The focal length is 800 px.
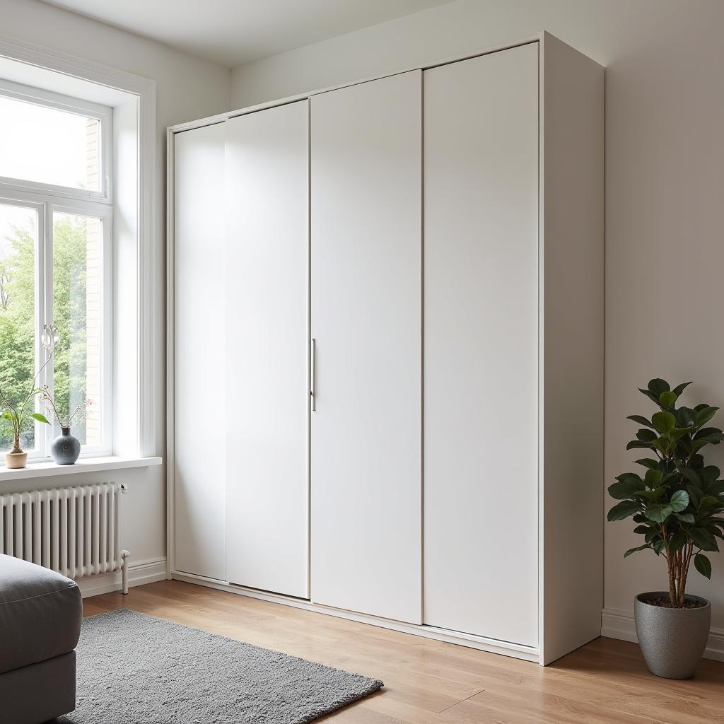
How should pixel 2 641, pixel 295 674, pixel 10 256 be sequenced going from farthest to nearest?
1. pixel 10 256
2. pixel 295 674
3. pixel 2 641

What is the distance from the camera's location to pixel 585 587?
3.27m

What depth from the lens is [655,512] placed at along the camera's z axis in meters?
2.83

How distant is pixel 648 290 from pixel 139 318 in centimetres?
253

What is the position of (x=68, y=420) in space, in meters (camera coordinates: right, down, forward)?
(-1.51, 0.30, 4.14)

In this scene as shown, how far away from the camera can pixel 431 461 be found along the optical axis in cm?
336

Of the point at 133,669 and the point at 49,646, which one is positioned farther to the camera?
the point at 133,669

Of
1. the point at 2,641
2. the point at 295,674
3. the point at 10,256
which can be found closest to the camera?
the point at 2,641

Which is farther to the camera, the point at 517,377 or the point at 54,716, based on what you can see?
the point at 517,377

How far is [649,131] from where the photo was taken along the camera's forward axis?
3273mm

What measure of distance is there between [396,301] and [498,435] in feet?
2.41

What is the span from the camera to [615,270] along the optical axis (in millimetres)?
3365

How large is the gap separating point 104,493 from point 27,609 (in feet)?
5.61

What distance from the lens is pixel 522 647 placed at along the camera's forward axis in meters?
3.09

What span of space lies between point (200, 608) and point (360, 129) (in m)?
2.33

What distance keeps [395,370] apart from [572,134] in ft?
3.92

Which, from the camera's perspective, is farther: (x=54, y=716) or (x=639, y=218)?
(x=639, y=218)

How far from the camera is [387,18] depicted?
3.99m

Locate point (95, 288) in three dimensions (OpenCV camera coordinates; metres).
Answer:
(-1.44, -0.40, 4.32)

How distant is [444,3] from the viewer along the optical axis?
3.80 metres

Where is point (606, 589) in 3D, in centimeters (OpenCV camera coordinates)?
(104, 96, 339)

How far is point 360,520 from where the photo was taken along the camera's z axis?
11.7 feet

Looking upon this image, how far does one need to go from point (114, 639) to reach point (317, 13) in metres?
3.02
